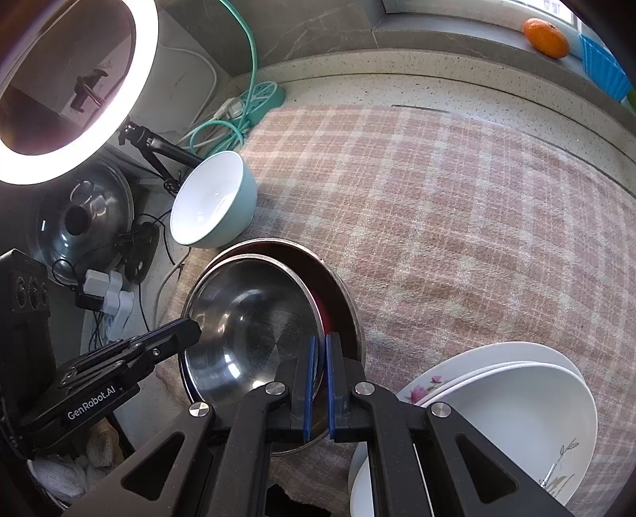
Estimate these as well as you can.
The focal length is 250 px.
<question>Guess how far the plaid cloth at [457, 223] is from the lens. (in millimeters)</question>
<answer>approximately 177 mm</answer>
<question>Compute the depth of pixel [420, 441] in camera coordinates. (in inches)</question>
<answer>approximately 2.4 in</answer>
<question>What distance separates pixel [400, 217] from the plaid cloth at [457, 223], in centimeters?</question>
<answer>approximately 5.0 cm</answer>
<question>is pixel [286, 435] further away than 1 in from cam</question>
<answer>yes</answer>
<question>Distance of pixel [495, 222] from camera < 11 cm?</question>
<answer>no</answer>
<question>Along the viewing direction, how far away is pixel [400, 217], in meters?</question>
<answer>approximately 0.197 m</answer>
